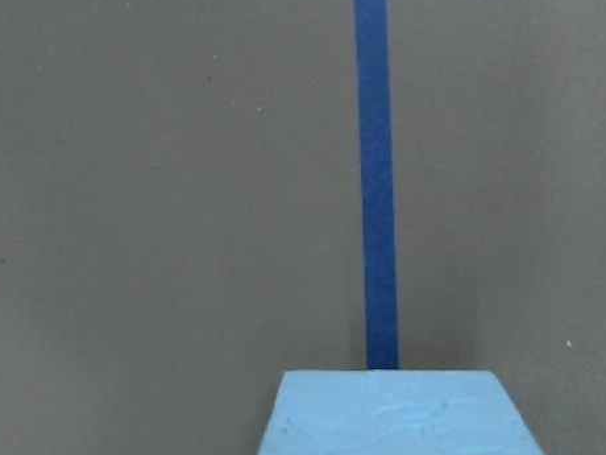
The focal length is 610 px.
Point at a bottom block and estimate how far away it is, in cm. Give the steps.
Pixel: (349, 429)
Endpoints: (268, 429), (526, 429)
Span in pixels = 526 − 268 = 258 px
Physical span ≈ 5.8 cm
Distance from the camera = focal length × physical span / span in pixels = 610 × 5.8 / 258 = 13.7 cm
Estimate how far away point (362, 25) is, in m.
0.190
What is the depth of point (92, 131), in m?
0.194
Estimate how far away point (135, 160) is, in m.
0.194
